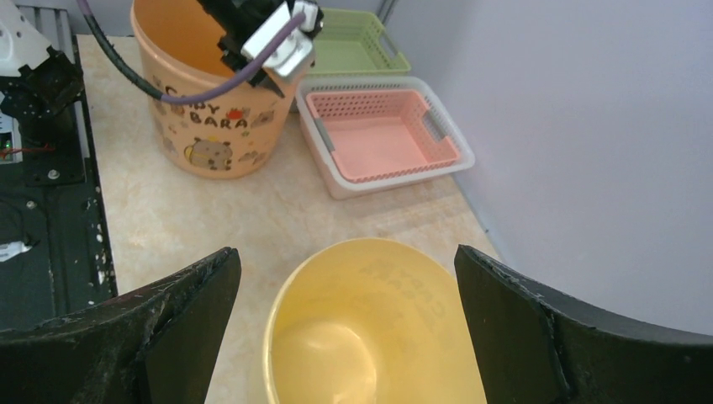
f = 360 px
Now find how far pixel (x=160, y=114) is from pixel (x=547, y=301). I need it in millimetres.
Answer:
579 millimetres.
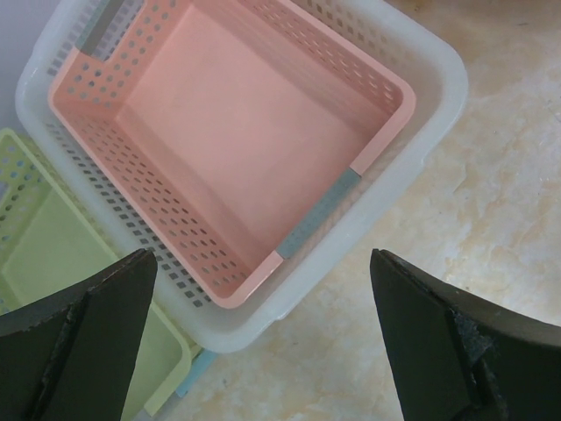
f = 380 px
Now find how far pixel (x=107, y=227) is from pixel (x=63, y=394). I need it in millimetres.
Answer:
257 millimetres.
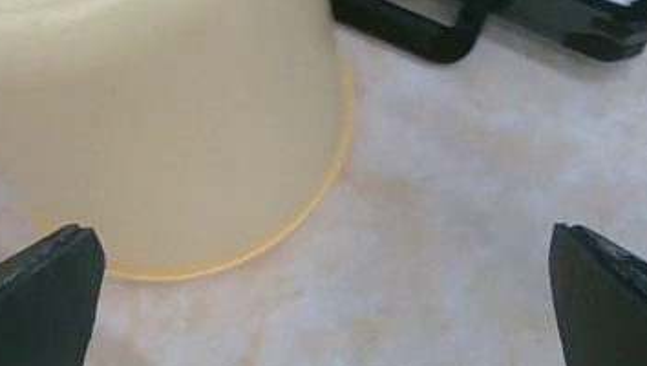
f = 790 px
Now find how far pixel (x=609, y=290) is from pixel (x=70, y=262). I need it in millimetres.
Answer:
86 millimetres.
